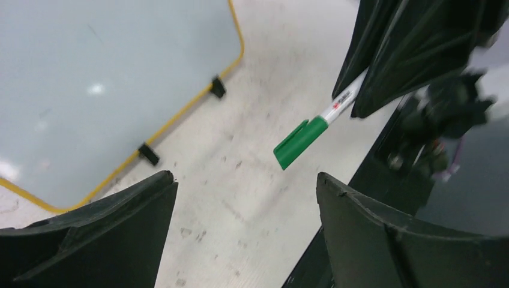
deeper of the small green cap at 298,141 and the whiteboard at 110,62 = whiteboard
the small green cap at 298,141 width (inches) = 0.6
the small green cap at 298,141 major axis length (inches) = 1.6
